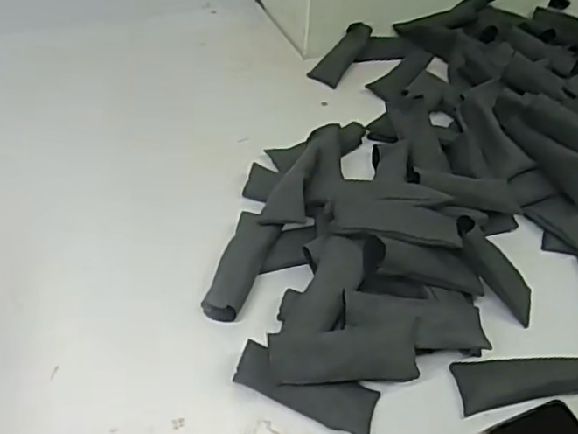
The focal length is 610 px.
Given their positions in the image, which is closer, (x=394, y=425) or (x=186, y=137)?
(x=394, y=425)

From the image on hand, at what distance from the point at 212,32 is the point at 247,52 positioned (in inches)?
2.46

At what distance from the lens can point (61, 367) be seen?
0.453 metres

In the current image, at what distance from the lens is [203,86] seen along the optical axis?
0.706 meters

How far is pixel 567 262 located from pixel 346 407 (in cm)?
27.0

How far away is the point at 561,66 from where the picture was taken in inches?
27.86

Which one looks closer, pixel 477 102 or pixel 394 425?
pixel 394 425

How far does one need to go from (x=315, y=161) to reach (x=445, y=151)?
14.6 centimetres

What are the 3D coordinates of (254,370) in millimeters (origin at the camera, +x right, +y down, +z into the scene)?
(-24, 109, 431)

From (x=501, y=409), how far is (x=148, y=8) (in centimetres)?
68.4

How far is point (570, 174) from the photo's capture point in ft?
1.853

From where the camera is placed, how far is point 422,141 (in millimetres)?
620

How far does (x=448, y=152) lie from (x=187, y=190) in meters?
0.268

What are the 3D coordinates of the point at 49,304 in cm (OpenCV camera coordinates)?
(-19.6, 7.2, 49.6)

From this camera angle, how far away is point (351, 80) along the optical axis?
75.2 centimetres

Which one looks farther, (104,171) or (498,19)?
(498,19)

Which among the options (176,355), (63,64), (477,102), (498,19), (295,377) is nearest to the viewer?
(295,377)

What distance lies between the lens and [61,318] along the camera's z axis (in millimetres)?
487

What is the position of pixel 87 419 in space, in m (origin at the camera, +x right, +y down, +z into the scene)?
(-0.142, 0.142, 0.425)

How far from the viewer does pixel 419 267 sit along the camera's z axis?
45.9 centimetres

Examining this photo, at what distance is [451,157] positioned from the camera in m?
0.621

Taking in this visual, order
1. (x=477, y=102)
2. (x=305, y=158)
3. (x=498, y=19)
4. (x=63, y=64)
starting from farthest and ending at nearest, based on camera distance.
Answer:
(x=498, y=19)
(x=63, y=64)
(x=477, y=102)
(x=305, y=158)

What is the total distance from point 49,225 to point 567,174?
484mm
